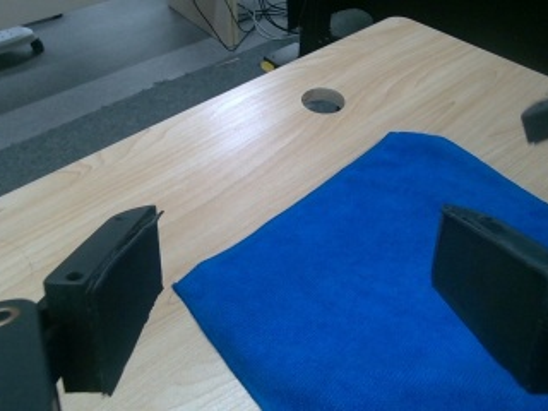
Please tell me the depth of the cloth near (x=372, y=290) as seen from the camera. Give it in m.
Answer:
about 0.278 metres
Need depth of the spot at (x=238, y=374) from the camera. Give it in m.
Answer:
about 0.238 metres
0.79 metres — is the spot at (x=312, y=19) closer than that to the camera? Reply YES or NO.
Answer:
NO
i need the depth for the spot at (x=211, y=146)
Give it in m.
Answer:
about 0.375 metres
Estimate the camera's range to the spot at (x=182, y=348). Give it in m.
Answer:
about 0.248 metres
The spot at (x=333, y=334) closer than the spot at (x=89, y=269)? Reply YES or NO.
Answer:
NO
